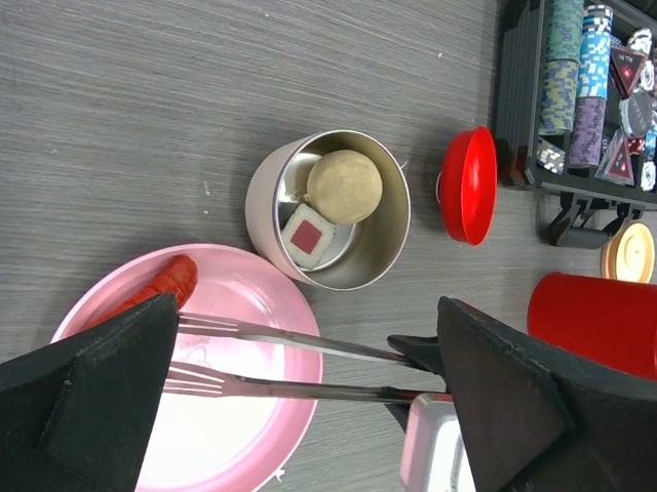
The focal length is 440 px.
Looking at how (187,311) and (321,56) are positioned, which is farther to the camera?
(321,56)

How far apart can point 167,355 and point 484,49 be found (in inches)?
18.28

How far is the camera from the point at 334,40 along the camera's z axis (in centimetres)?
37.6

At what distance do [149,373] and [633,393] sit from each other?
0.363ft

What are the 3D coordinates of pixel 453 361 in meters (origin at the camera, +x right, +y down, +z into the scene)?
(0.037, 0.034, 0.132)

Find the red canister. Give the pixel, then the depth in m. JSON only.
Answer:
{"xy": [627, 323], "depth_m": 0.450}

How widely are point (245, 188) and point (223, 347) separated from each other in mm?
125

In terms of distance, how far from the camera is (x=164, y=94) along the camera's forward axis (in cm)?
30.7

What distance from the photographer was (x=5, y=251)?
0.26 metres

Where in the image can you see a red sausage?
[153, 292]

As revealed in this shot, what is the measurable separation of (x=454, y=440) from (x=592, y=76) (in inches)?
17.84

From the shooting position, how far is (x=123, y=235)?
0.981 ft

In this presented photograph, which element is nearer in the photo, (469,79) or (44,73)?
(44,73)

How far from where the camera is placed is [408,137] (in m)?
0.42

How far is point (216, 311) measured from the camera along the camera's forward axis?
0.33 meters

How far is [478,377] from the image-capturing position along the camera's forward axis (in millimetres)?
112

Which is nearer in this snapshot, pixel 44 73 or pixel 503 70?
pixel 44 73

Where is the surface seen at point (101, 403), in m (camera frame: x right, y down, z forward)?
(-0.050, 0.034, 0.094)

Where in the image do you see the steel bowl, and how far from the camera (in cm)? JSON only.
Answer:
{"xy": [273, 190], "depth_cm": 29.1}

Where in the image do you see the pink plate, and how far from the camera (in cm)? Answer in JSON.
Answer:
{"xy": [232, 451], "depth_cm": 34.4}

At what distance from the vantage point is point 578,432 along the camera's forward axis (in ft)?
0.23
